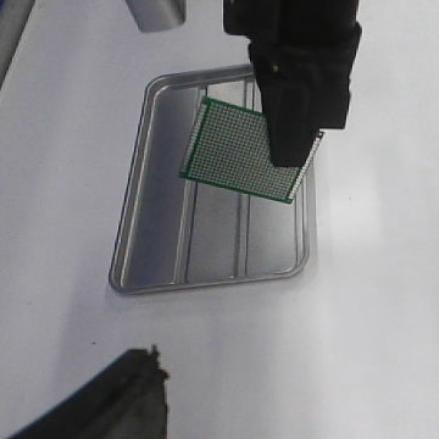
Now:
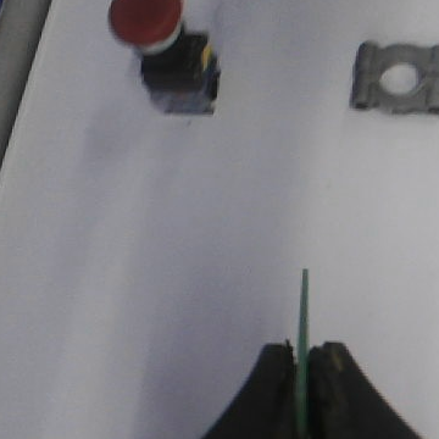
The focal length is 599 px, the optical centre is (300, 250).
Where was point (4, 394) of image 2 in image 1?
out of view
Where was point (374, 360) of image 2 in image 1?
out of view
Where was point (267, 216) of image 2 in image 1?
out of view
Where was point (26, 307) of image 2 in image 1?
out of view
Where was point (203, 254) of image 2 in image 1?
out of view
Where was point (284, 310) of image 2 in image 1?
out of view
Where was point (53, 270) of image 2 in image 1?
out of view
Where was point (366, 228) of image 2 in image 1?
out of view
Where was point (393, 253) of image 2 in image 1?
out of view
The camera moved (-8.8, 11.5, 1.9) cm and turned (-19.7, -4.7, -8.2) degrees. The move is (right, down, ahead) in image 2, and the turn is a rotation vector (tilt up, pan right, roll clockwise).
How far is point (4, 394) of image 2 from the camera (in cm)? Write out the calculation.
Same point in image 1: out of view, so can't triangulate
Estimated depth ≈ 31.8 cm
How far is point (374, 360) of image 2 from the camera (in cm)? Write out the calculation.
Same point in image 1: out of view, so can't triangulate
Estimated depth ≈ 29.7 cm
